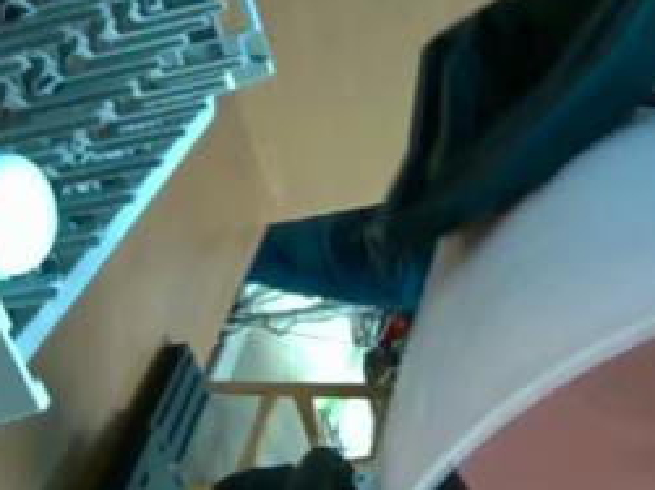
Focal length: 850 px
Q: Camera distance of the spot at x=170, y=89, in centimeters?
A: 67.6 cm.
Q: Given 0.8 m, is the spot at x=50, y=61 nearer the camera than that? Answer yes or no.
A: Yes.
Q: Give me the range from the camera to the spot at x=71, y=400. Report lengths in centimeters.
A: 60.2 cm.
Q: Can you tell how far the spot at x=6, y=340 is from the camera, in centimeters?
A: 38.8 cm.
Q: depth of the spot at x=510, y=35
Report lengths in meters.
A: 0.161 m.
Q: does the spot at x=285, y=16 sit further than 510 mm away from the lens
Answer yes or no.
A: Yes.
